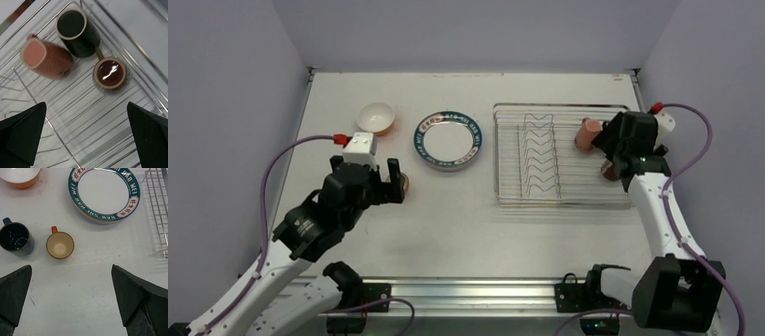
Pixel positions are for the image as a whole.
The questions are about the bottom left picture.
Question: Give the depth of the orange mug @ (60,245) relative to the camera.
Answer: About 353 millimetres from the camera.

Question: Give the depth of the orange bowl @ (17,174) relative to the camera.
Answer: About 383 millimetres from the camera.

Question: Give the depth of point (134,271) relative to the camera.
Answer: About 384 millimetres from the camera.

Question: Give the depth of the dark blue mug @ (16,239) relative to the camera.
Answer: About 335 millimetres from the camera.

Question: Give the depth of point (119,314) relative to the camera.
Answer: About 353 millimetres from the camera.

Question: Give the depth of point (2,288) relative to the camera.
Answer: About 92 millimetres from the camera.

